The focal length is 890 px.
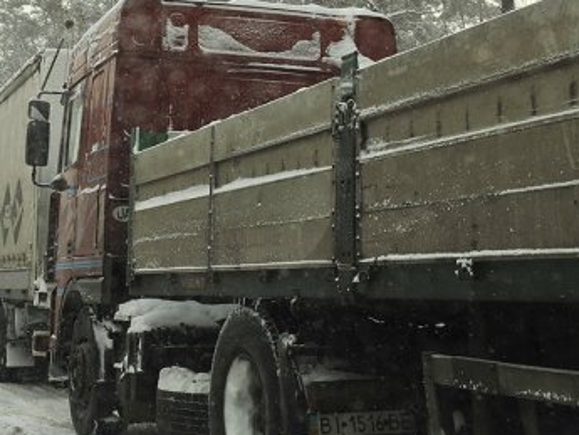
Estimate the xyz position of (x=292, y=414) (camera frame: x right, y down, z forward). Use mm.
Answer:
(16, 1006, 4613)

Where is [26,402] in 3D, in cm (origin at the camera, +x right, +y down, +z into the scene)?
(-326, 228, 1100)

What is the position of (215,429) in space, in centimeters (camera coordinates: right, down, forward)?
(-46, 131, 556)

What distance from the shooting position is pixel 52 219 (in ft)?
31.7

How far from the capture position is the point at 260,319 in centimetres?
504

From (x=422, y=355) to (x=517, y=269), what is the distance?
3.09 feet

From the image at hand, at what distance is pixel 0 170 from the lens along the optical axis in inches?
540

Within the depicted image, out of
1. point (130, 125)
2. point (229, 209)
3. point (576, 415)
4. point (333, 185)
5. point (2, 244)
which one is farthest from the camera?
point (2, 244)

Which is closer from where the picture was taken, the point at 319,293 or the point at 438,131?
the point at 438,131

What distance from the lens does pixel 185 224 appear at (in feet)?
19.8

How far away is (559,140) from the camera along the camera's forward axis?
2.92 m

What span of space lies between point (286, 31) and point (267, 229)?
3.16m

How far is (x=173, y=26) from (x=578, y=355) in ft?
16.9

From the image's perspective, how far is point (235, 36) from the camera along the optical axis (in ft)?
24.8

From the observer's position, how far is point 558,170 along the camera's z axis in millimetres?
2920

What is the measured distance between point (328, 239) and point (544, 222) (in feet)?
4.93

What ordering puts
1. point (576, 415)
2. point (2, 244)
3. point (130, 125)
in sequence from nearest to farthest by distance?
point (576, 415) < point (130, 125) < point (2, 244)

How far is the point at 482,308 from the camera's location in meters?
3.44

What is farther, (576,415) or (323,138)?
(323,138)

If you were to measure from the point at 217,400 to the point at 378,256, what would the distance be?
84.4 inches

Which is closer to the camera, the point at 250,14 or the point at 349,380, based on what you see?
the point at 349,380

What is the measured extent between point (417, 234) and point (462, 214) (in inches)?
12.2

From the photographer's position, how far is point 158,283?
21.7 ft
